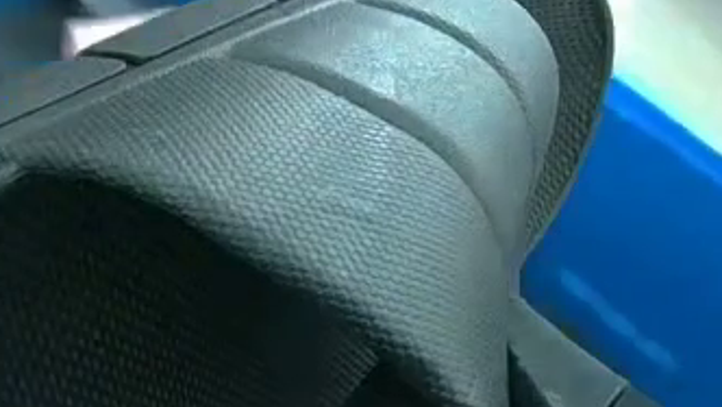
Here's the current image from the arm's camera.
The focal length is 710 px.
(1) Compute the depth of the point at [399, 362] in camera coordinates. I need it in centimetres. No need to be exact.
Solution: 7 cm
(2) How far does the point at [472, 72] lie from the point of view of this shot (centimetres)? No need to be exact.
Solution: 11 cm
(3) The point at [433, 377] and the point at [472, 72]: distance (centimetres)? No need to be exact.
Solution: 6 cm
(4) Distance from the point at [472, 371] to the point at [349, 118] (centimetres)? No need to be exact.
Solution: 4 cm
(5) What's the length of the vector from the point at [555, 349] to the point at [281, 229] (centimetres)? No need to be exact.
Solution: 4 cm
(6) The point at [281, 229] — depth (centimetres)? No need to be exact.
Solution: 8 cm
